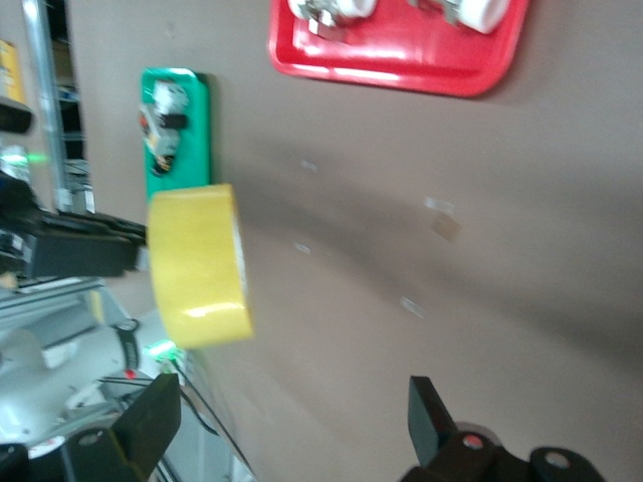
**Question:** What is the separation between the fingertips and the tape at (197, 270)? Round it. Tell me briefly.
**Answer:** Looks like 16 centimetres.

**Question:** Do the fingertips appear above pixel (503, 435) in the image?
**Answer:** Yes.

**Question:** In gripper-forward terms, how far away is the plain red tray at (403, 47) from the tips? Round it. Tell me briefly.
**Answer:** It's 28 centimetres.

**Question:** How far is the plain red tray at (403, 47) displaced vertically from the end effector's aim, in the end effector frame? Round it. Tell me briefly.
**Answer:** 24 centimetres up in the wrist view.

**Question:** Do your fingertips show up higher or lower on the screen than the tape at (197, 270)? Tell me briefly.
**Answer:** The fingertips are lower in the image.

